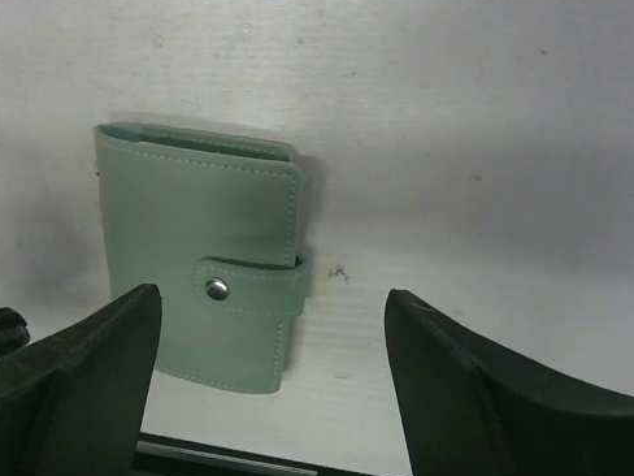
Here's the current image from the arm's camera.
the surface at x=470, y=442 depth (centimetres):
8
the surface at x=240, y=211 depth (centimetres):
18
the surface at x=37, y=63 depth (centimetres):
18
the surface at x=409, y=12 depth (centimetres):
15
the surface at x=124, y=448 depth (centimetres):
11
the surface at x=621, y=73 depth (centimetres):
15
